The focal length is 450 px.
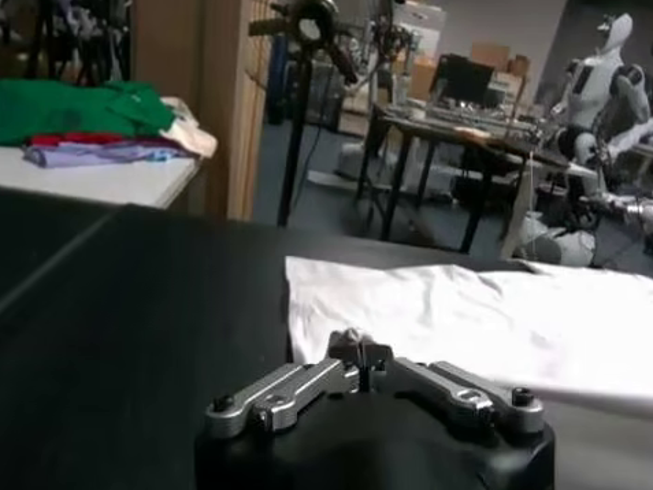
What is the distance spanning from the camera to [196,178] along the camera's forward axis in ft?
3.667

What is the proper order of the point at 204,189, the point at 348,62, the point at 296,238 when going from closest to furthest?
1. the point at 296,238
2. the point at 204,189
3. the point at 348,62

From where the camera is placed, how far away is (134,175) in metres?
0.723

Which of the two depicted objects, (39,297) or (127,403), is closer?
(127,403)

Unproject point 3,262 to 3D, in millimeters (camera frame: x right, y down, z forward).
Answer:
(-303, 16, 430)

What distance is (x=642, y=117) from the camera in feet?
8.186

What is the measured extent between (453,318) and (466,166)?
4.058 meters

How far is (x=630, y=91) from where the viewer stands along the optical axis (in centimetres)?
238.6

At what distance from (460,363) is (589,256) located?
2.787 metres

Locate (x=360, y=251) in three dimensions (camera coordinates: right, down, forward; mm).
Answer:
(46, 8, 595)

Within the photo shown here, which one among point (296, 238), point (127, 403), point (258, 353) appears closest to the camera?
point (127, 403)

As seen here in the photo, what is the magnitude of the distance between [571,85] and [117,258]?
292.9 cm

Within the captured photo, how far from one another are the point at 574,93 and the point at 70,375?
3014mm

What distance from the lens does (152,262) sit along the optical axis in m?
0.478

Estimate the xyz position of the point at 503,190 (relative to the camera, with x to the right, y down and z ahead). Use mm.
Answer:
(1607, -491, 4030)

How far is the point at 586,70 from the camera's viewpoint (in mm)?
2550

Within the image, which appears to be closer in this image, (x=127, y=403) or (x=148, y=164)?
(x=127, y=403)

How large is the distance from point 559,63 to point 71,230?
25.550 ft

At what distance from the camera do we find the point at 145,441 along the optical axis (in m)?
0.280

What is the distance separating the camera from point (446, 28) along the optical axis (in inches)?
257.30

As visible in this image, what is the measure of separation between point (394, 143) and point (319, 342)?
387.1 cm

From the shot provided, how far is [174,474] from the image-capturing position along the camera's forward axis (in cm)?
26.4

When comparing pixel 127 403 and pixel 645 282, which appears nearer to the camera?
pixel 127 403
